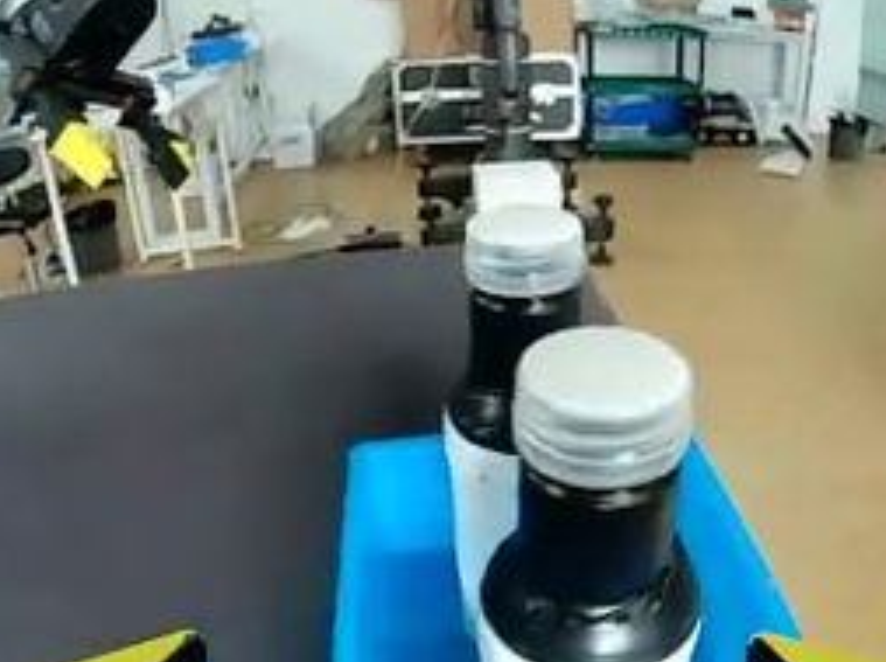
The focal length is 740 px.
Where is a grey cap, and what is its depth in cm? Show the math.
Location: (523, 250)
Opposite edges: (464, 252), (583, 252)
Span in pixels = 583 - 464 = 119 px
Real span: about 3.9 cm
Distance from the camera = focal length * real span / span in pixels = 740 * 3.9 / 119 = 24.3 cm
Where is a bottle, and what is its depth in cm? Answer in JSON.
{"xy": [593, 611], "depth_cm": 16.4}
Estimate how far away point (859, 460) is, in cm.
168.2
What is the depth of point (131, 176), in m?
2.666
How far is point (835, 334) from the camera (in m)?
2.201
